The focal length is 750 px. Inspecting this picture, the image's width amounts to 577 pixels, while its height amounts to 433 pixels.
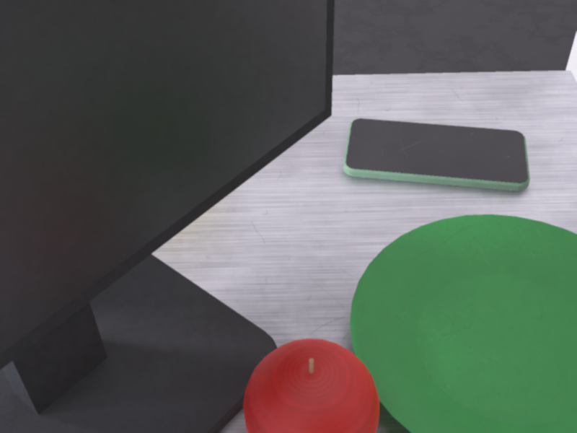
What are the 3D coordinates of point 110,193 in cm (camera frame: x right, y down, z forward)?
(-9.7, -1.3, 40.7)

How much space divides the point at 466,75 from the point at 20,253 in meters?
0.498

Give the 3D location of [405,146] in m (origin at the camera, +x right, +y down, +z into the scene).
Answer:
(0.101, -0.060, 0.644)

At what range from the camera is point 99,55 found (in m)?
0.358

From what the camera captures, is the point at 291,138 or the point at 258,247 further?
the point at 258,247

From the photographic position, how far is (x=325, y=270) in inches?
21.83

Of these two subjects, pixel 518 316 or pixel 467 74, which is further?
pixel 467 74

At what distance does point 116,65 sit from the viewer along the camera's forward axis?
1.210 feet

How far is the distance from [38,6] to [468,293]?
0.347 meters

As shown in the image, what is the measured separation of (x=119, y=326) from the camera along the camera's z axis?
508mm

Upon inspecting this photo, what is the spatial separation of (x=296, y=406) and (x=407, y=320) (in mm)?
142

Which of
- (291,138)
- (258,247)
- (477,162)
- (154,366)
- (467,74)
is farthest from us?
(467,74)

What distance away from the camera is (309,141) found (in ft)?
2.178

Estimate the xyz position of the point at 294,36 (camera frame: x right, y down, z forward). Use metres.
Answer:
(0.004, -0.114, 0.476)

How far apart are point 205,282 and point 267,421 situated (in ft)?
0.546

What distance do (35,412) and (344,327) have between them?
0.678 feet

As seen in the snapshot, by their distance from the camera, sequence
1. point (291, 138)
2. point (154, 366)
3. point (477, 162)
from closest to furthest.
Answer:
1. point (154, 366)
2. point (291, 138)
3. point (477, 162)

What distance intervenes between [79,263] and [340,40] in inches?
67.30

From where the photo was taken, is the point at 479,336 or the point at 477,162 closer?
the point at 479,336

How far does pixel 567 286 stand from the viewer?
20.85 inches

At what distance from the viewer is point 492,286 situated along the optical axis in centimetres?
53.5

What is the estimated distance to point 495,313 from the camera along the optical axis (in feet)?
1.698

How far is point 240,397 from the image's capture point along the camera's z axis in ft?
1.531
